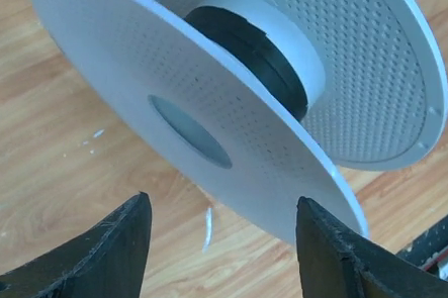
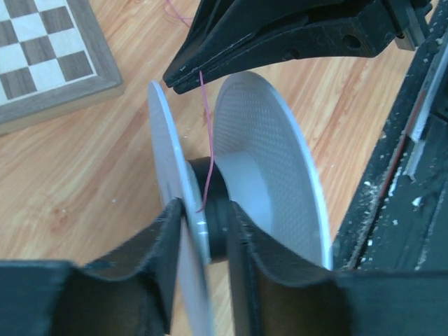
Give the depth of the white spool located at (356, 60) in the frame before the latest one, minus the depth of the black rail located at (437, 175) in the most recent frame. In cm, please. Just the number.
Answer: -21.3
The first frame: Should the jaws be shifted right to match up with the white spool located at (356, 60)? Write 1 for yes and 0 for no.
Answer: 1
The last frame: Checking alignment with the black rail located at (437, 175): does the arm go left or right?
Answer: right
